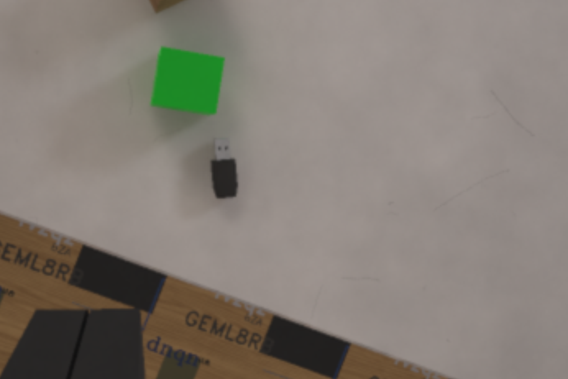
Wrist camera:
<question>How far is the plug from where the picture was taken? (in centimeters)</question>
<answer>about 36.4 cm</answer>
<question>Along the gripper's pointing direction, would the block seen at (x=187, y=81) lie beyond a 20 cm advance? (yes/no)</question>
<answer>yes</answer>
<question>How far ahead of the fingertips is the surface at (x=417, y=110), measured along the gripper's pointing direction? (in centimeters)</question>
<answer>about 27.9 cm</answer>
